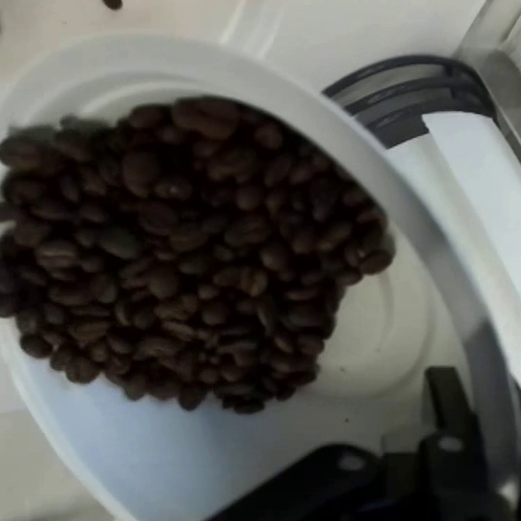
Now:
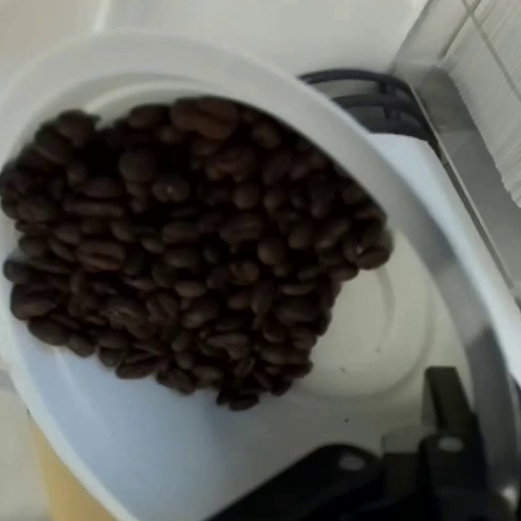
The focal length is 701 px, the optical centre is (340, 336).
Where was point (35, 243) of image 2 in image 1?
moved
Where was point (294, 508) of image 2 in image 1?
on the gripper
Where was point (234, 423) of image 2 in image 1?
moved
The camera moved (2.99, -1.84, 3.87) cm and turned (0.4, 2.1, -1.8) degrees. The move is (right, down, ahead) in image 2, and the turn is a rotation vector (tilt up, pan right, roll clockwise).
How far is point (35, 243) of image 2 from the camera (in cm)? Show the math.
Match in image 1: it moved, so can't triangulate
Estimated depth ~ 17.9 cm
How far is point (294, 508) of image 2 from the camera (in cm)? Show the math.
Match in image 1: it moves with the camera, so can't triangulate
Estimated depth ~ 10.6 cm
